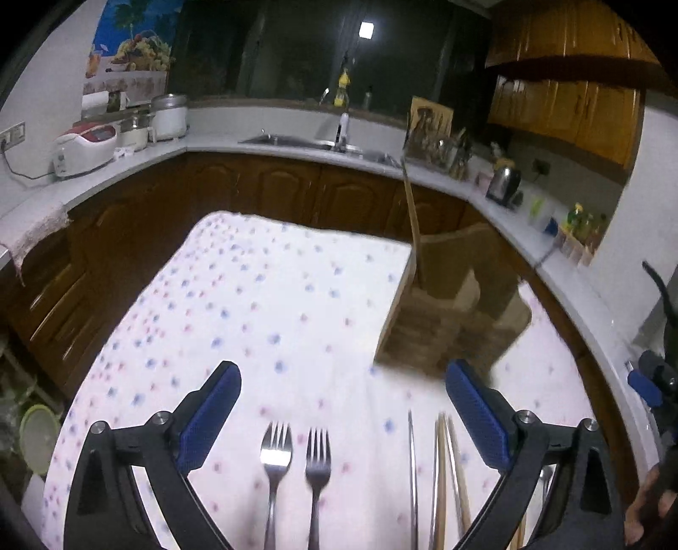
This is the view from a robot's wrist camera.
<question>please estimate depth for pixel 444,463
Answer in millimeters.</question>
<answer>205 mm.</answer>
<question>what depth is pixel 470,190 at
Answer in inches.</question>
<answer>Roughly 49.7 in.</answer>
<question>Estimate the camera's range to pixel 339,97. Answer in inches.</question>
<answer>Depth: 54.0 in.</answer>
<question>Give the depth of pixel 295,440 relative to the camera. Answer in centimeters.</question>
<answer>About 21.1 cm.</answer>
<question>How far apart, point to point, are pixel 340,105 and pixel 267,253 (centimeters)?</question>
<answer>Roughly 143.7 cm.</answer>
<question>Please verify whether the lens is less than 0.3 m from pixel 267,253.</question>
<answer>No</answer>
